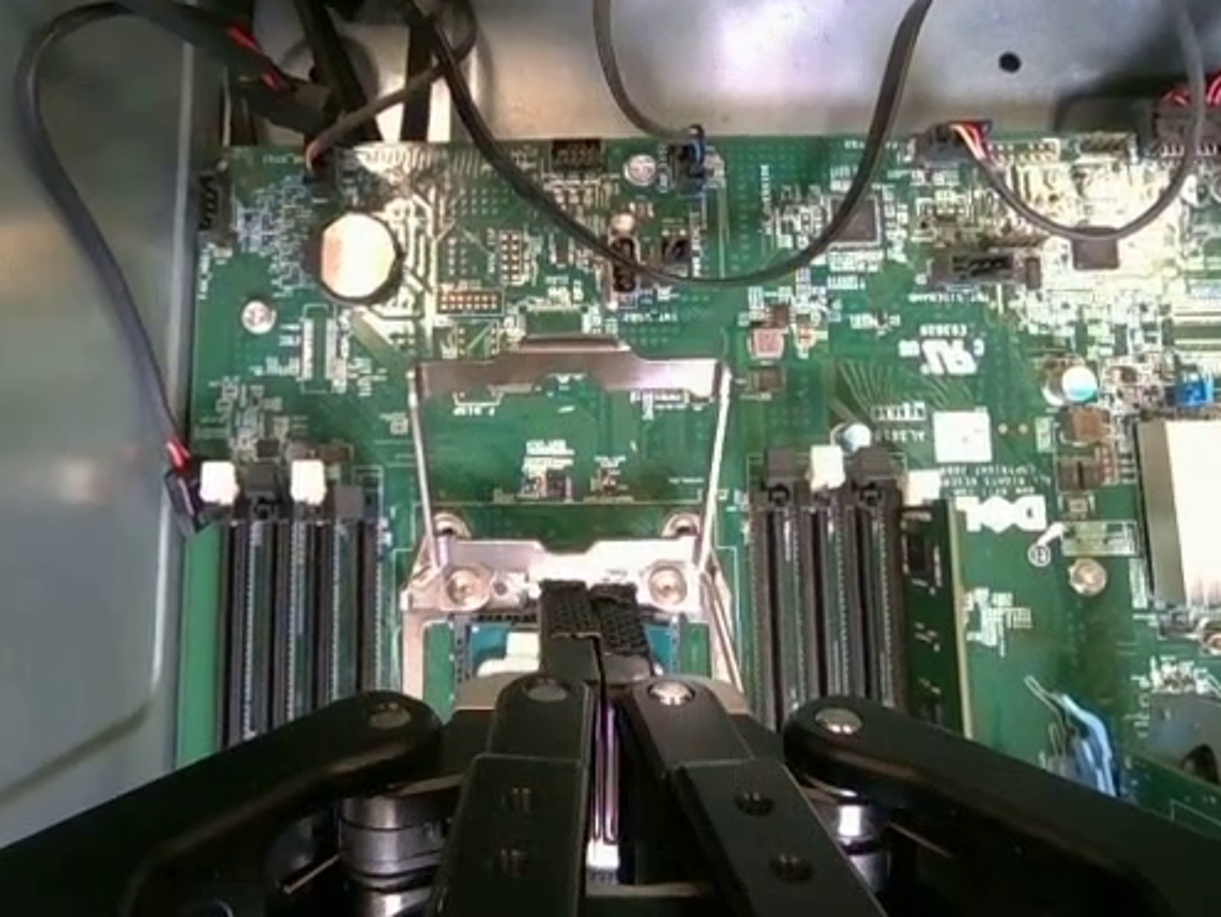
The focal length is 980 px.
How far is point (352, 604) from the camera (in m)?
0.22
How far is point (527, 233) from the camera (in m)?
0.24
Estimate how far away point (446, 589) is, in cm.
22.2
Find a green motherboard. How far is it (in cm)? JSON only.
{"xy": [438, 379], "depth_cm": 18.5}
